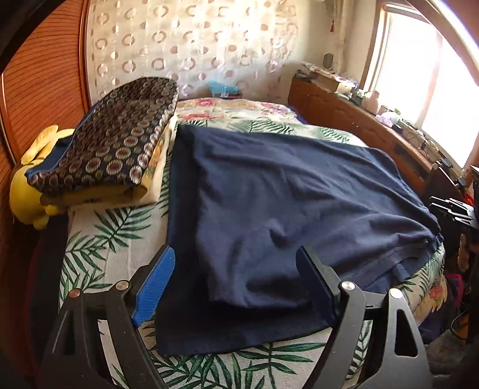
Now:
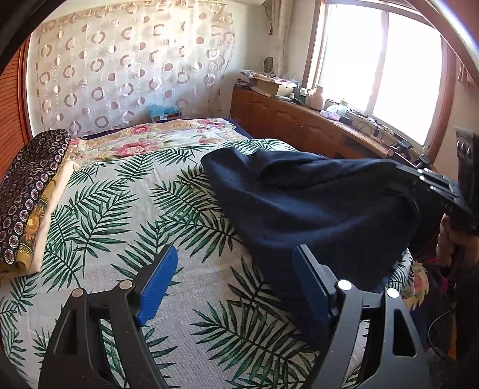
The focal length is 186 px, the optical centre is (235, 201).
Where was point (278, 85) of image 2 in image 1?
[338, 83]
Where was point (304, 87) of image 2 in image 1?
[362, 89]
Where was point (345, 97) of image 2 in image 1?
[398, 106]
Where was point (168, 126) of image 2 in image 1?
[233, 104]
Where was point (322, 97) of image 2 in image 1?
[377, 101]
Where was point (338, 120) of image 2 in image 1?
[391, 127]
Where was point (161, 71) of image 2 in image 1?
[224, 51]
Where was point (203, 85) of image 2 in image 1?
[265, 70]
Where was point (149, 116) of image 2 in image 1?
[209, 92]
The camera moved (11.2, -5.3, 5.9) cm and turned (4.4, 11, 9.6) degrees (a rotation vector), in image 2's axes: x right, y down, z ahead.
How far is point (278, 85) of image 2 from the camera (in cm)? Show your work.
Match in image 1: (338, 83)
Lens distortion: too large to triangulate
Depth by eye ≈ 142.3 cm
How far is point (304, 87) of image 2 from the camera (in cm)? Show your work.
Match in image 1: (362, 89)
Lens distortion: too large to triangulate
Depth by eye ≈ 153.5 cm
